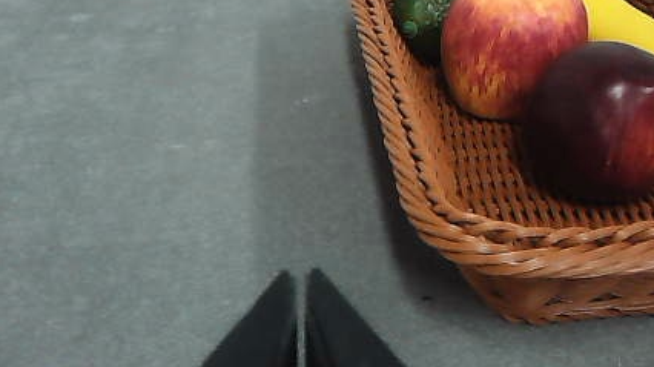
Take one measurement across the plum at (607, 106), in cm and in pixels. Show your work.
Real size ≈ 6.6 cm
Endpoints: (581, 200), (626, 43)
Size in pixels = √((626 − 581)² + (200 − 43)²) = 163 px
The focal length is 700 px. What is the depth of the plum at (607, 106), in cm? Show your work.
Depth = focal length × real size ÷ size in pixels = 700 × 6.6 ÷ 163 = 28.3 cm
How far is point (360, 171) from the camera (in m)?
0.34
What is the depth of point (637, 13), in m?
0.36
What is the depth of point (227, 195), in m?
0.33
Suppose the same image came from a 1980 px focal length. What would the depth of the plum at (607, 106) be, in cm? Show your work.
Depth = focal length × real size ÷ size in pixels = 1980 × 6.6 ÷ 163 = 80.2 cm
